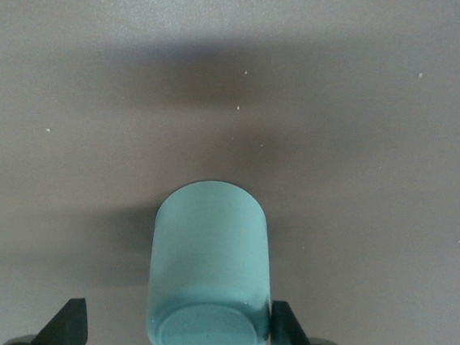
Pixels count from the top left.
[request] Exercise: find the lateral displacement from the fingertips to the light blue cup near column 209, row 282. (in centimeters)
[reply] Right: 1.3cm
